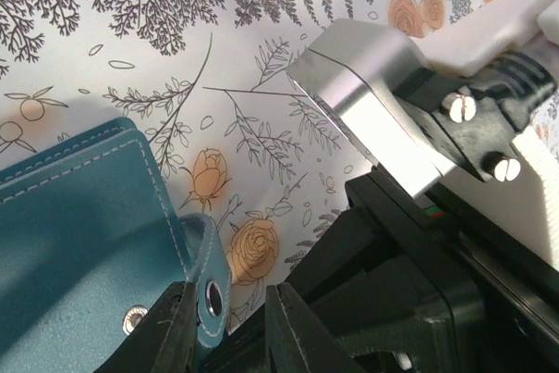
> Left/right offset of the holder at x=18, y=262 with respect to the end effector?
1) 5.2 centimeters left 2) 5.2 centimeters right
1)
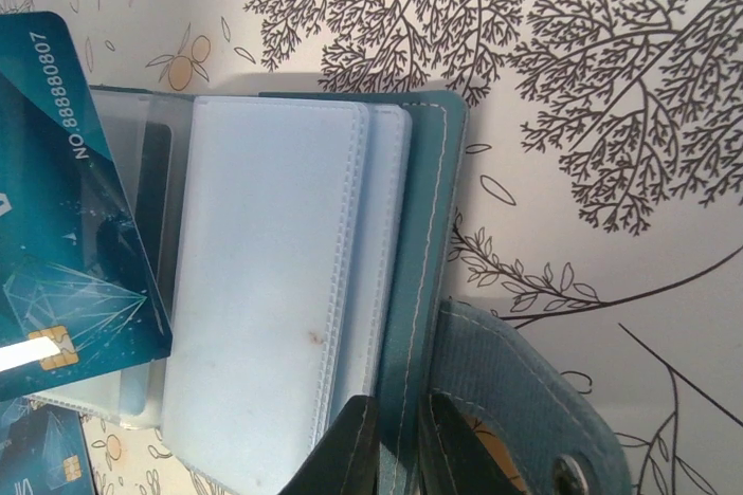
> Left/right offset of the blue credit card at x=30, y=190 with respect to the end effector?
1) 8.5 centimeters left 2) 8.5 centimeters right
1)
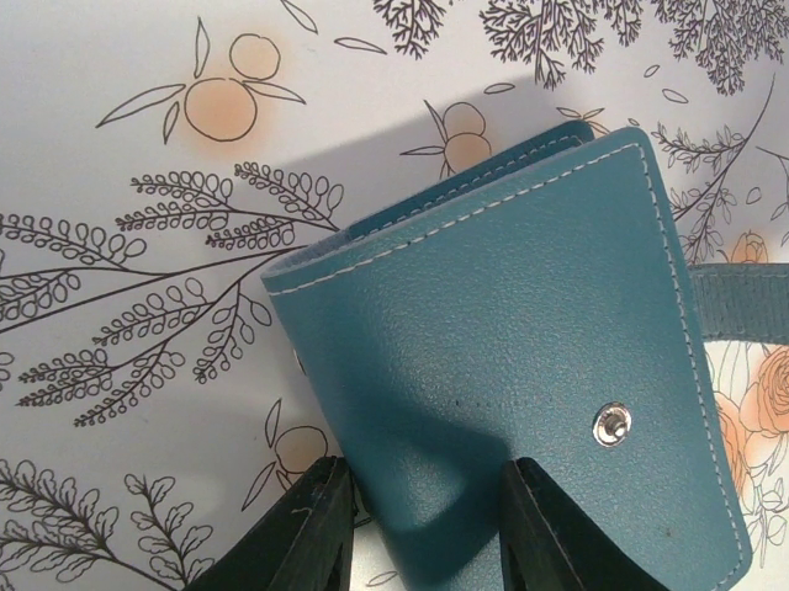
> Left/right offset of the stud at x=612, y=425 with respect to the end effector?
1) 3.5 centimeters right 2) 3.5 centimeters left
1)
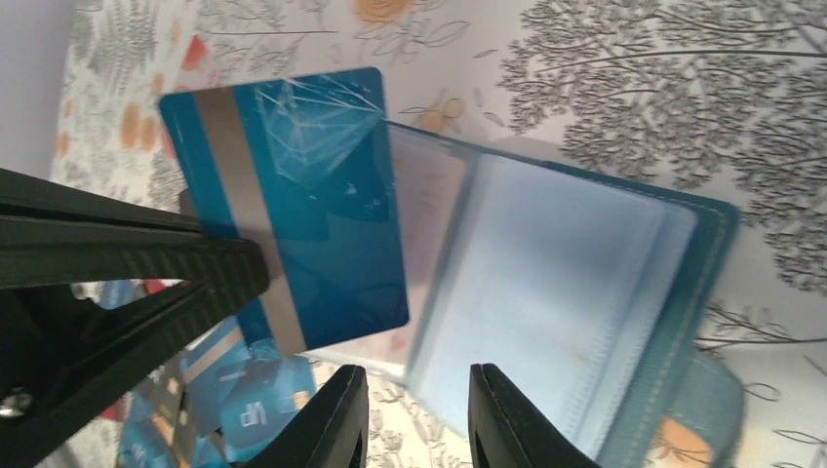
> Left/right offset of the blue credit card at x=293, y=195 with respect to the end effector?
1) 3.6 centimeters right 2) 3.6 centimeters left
2)
